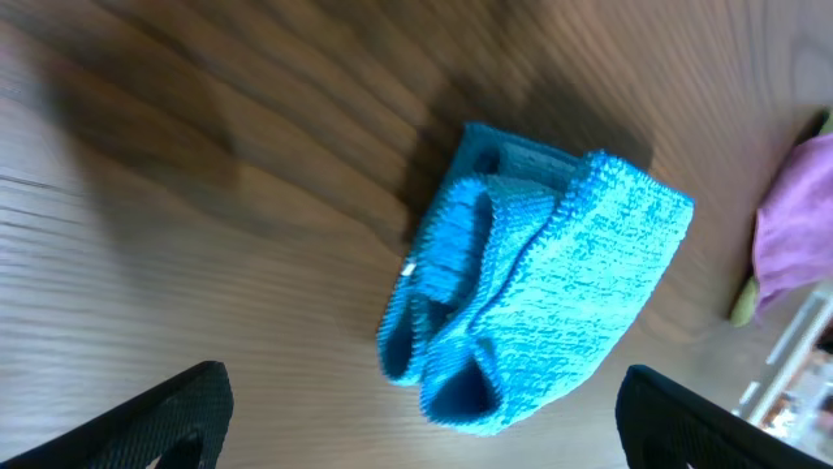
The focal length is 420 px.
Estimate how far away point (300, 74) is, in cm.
12.4
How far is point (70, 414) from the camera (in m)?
0.126
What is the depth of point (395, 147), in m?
0.153
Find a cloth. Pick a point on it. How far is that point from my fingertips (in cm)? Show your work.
Where the fingertips would meet: pixel (414, 384), depth ≈ 9.5 cm
Cloth: pixel (551, 235), depth ≈ 14.6 cm
Ahead = object depth − fingertip depth = 14.6 − 9.5 = 5.1 cm
Right of the fingertips ≈ 4.7 cm
Down from the fingertips ≈ -3.4 cm
Distance = √(ahead² + right² + down²) = √(5.1² + 4.7² + (-3.4)²) = 7.7 cm
